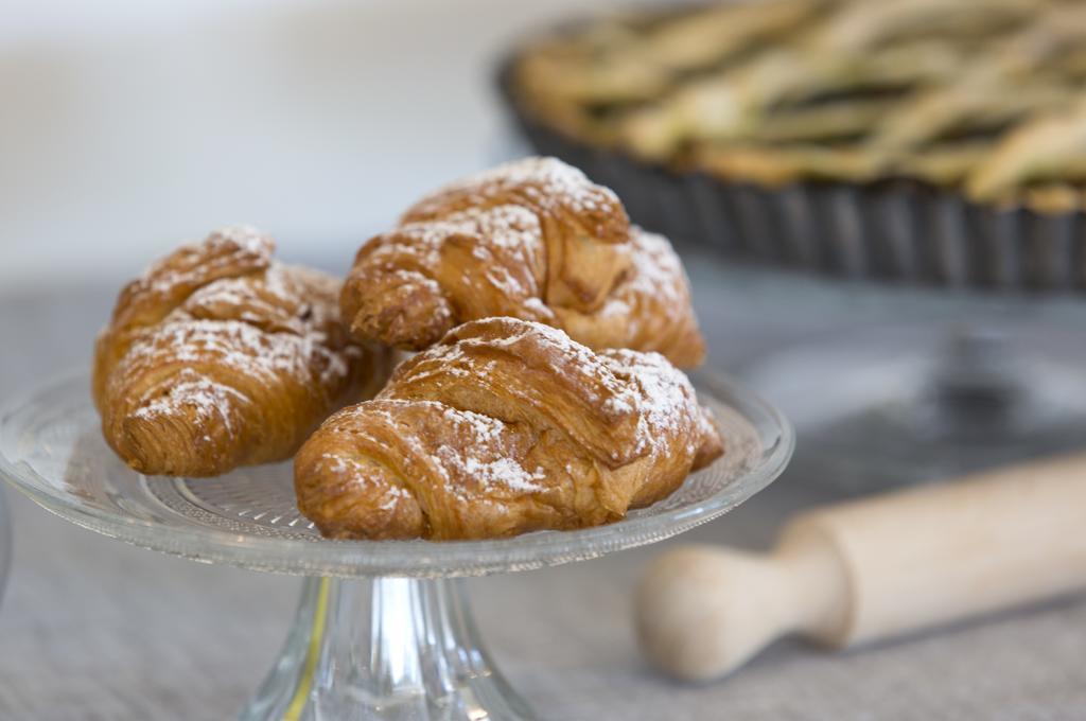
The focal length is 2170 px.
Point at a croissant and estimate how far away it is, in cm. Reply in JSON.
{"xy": [503, 439], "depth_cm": 60.4}
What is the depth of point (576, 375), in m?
0.600
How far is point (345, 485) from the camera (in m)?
0.589
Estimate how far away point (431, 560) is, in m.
0.573
